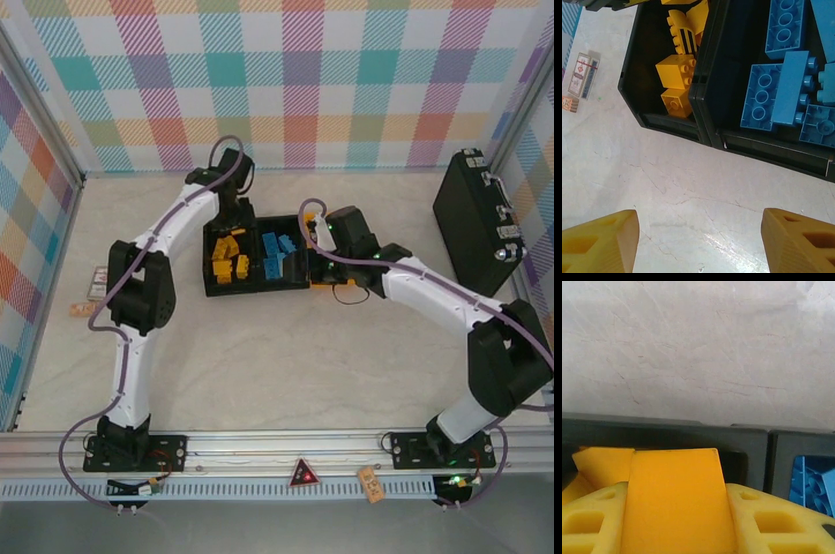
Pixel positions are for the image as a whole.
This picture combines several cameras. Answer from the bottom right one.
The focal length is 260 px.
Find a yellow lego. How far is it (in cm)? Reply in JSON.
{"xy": [675, 469], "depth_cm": 8.7}
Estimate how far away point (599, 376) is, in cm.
16.8
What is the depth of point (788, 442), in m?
0.10
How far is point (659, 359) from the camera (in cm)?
17.2
